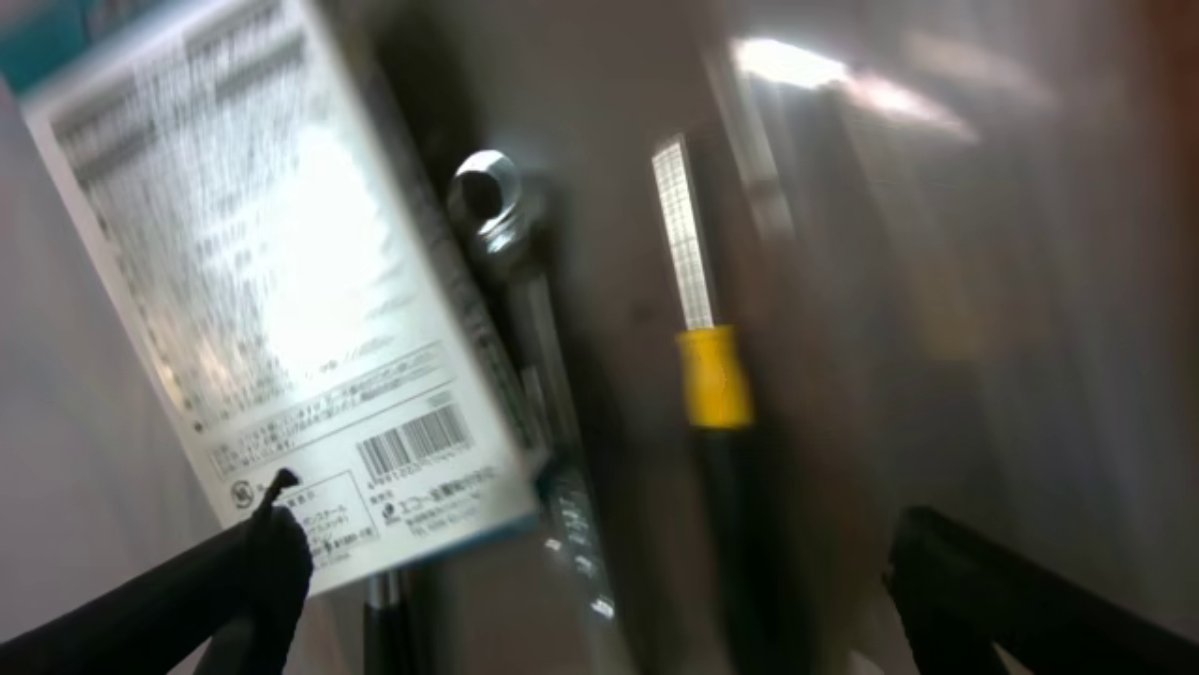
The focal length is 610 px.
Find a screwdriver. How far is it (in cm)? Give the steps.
Pixel: (759, 599)
Edge pixels: (689, 413), (751, 401)
Size in pixels = √((751 - 689)² + (413 - 401)²) = 63 px
True size ≈ 1.6 cm
Depth = focal length × true size / size in pixels = 610 × 1.6 / 63 = 15.5 cm
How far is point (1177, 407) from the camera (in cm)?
14.4
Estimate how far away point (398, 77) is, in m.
0.163
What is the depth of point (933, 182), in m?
0.147
